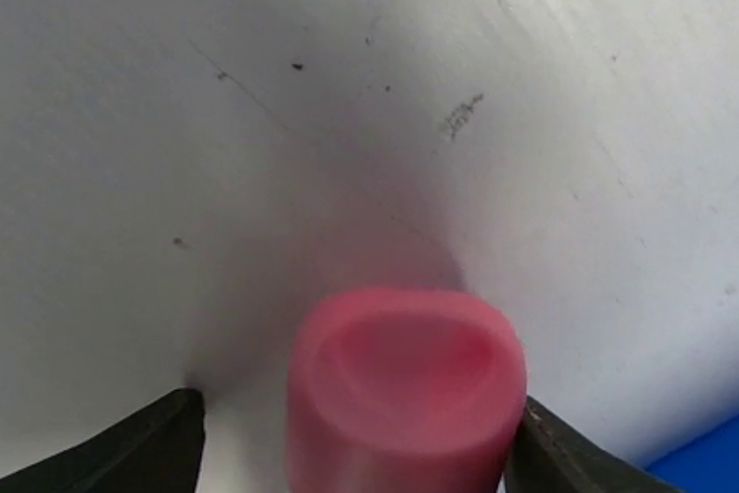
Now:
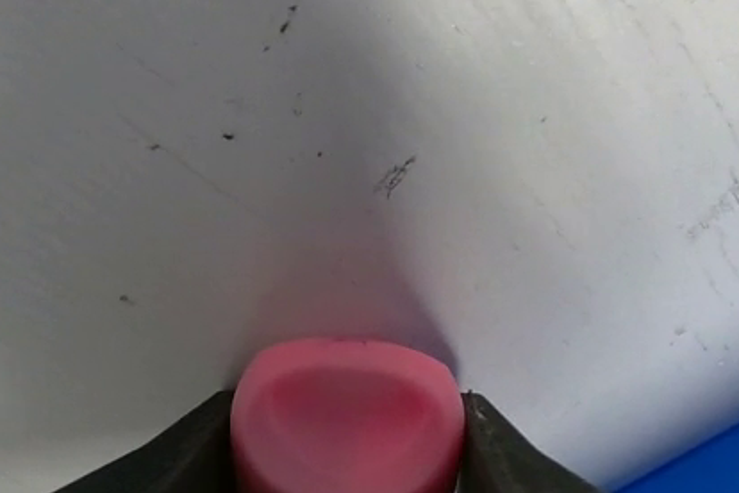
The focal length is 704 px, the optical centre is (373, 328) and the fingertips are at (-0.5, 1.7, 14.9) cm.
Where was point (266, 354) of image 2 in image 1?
[331, 301]
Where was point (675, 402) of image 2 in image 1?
[720, 367]
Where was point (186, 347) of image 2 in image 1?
[234, 298]
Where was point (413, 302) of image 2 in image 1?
[468, 254]
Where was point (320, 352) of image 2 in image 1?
[388, 299]
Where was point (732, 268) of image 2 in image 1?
out of view
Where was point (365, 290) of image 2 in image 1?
[421, 239]
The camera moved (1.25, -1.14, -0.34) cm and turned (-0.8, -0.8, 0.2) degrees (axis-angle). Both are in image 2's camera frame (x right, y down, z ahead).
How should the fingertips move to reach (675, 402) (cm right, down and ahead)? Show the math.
In image 1: (720, 367)
Lens distortion: small
Without the rotation = (720, 367) rotated by (0.8, 0.8, -0.2) degrees = (732, 356)
Disparity in x = 732 - 675 = 57 px
Pixels from centre = 732 - 373 = 359 px
Depth = (focal length × move right - pixels from centre × move ahead) / disparity = (704 × 1.25 - 359 × (-0.34)) / 57 = (880 - (-122.06)) / 57 = 1002.06 / 57 = 17.6 cm
Right of the camera = (x - centre x) × depth / focal length = (675 - 373) × 17.6 / 704 = 7.6 cm
Down from the camera = (y - centre y) × depth / focal length = (402 - 328) × 17.6 / 704 = 1.9 cm
From the fingertips = (right, down, depth) - fingertips = (7.6, 1.9, 17.6) - (-0.5, 1.7, 14.9) = (8.1, 0.2, 2.7) cm
Between the fingers? no
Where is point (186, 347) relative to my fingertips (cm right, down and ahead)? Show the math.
In image 1: (234, 298)
Lens distortion: small
Without the rotation = (234, 298) rotated by (0.8, 0.8, -0.2) degrees = (244, 289)
Disparity in x = 244 - 186 = 58 px
Pixels from centre = 244 - 373 = -129 px
Depth = (focal length × move right - pixels from centre × move ahead) / disparity = (704 × 1.25 - (-129) × (-0.34)) / 58 = (880 - 43.86) / 58 = 836.14 / 58 = 14.4 cm
Right of the camera = (x - centre x) × depth / focal length = (186 - 373) × 14.4 / 704 = -3.8 cm
Down from the camera = (y - centre y) × depth / focal length = (347 - 328) × 14.4 / 704 = 0.4 cm
From the fingertips = (right, down, depth) - fingertips = (-3.8, 0.4, 14.4) - (-0.5, 1.7, 14.9) = (-3.3, -1.3, -0.5) cm
Between the fingers? maybe
